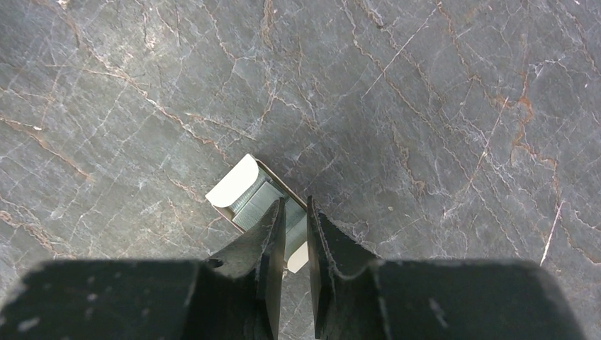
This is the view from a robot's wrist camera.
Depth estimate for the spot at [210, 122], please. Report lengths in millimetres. Around 152 mm.
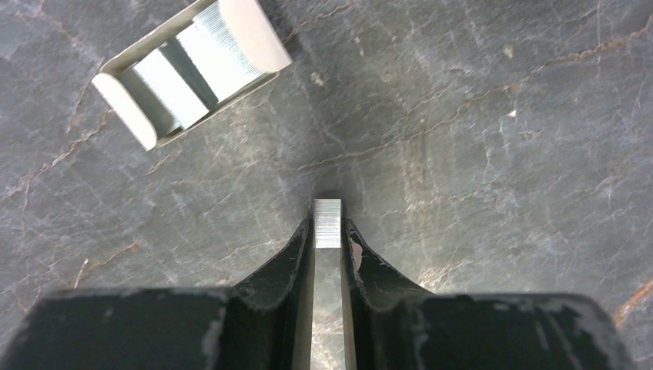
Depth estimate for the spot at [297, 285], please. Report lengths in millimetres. Around 79 mm.
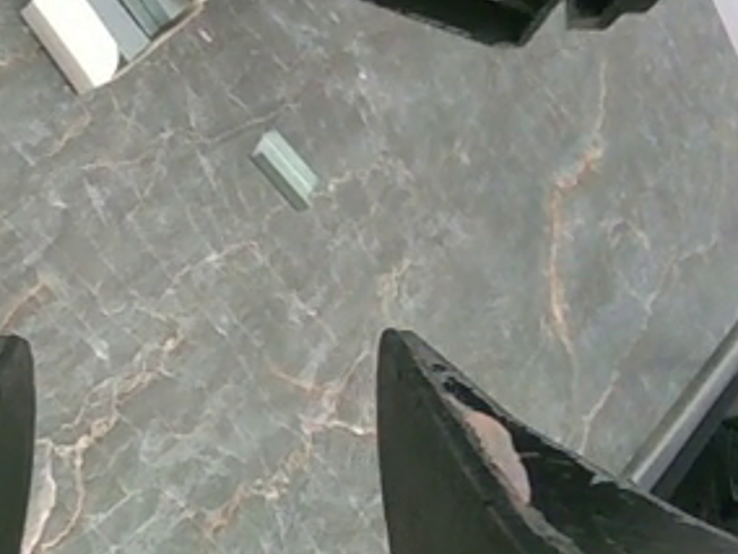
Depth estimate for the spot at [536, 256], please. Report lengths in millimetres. Around 485 mm.
